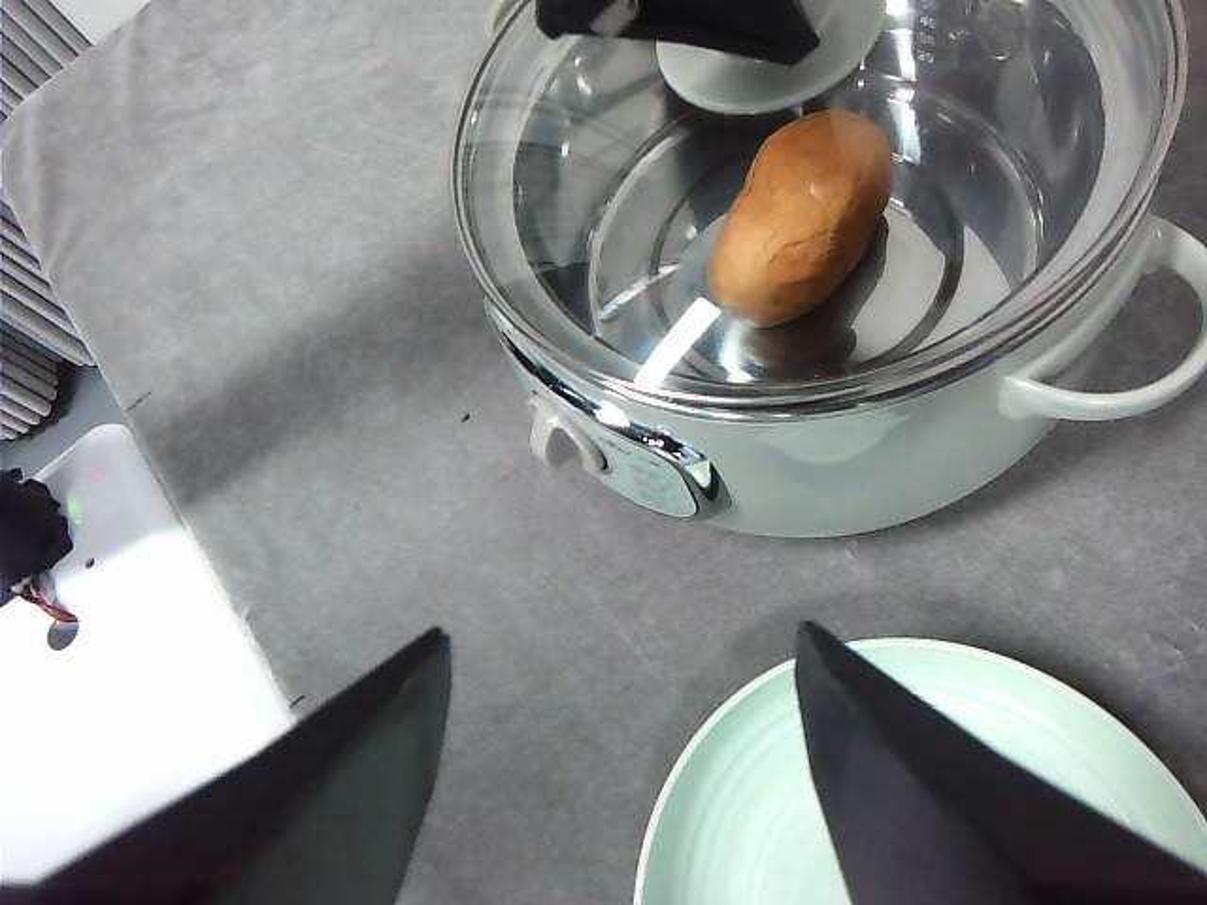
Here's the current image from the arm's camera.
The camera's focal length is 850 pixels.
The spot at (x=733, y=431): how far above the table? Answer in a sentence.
Its height is 12.7 centimeters.
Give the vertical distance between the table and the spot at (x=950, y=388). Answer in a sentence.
Its height is 13.1 centimeters.
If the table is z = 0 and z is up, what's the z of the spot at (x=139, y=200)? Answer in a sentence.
Its height is 0.0 centimeters.
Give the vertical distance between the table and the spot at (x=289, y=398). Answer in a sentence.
It's 0.0 centimeters up.
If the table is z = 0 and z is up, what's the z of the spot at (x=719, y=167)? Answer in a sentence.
It's 4.3 centimeters up.
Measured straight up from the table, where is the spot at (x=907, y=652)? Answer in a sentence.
Its height is 2.5 centimeters.
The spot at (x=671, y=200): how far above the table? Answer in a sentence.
It's 4.2 centimeters up.
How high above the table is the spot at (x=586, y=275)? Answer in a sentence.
It's 5.3 centimeters up.
